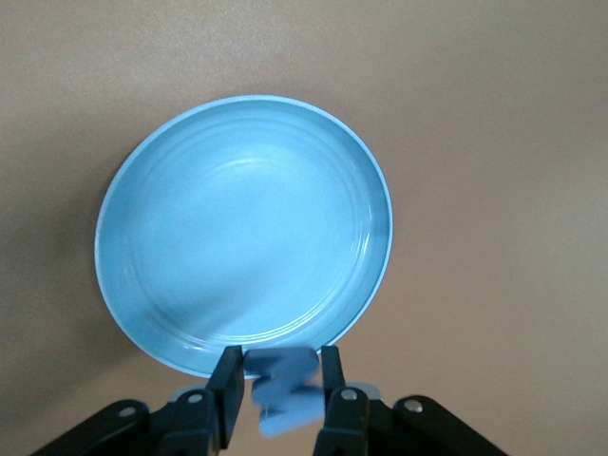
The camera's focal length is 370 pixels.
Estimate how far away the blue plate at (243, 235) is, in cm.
23.7
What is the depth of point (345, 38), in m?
0.246
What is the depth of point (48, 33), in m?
0.192
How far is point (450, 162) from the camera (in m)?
0.306
